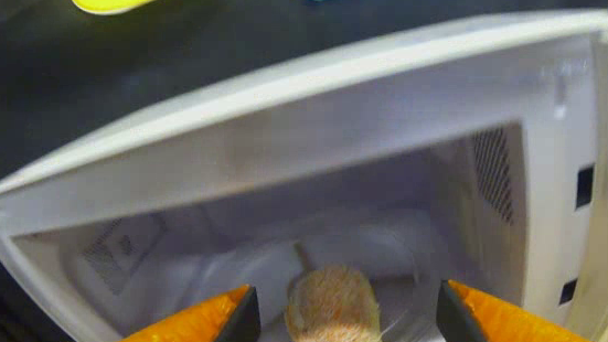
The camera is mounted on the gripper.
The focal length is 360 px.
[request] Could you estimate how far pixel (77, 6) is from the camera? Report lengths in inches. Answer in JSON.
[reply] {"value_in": 18.3}
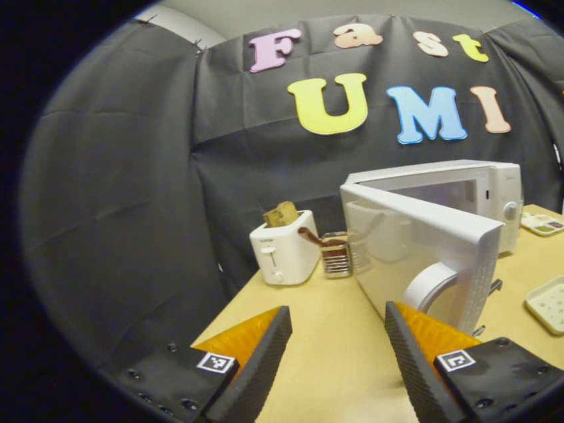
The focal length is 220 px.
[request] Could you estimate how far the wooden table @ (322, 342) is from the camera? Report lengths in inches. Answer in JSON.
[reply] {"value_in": 12.3}
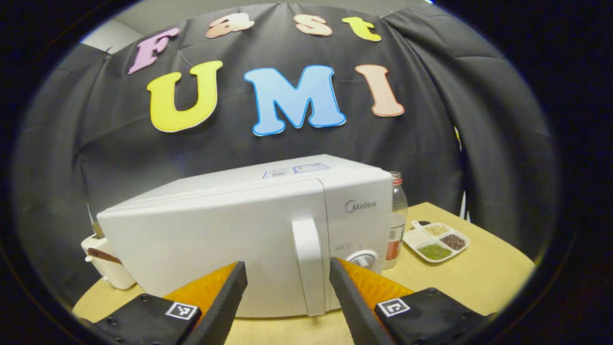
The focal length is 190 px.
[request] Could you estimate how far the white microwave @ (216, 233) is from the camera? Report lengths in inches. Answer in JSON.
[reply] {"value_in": 6.1}
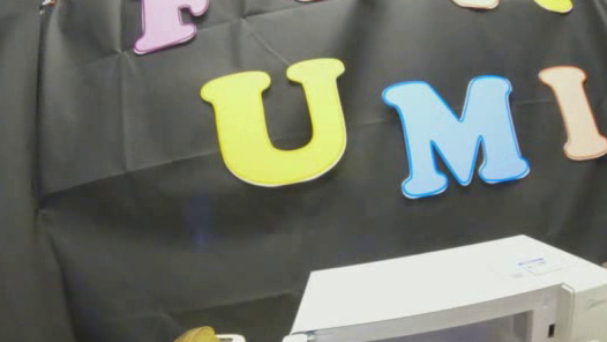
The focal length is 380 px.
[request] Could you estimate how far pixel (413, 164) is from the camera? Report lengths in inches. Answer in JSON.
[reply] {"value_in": 33.3}
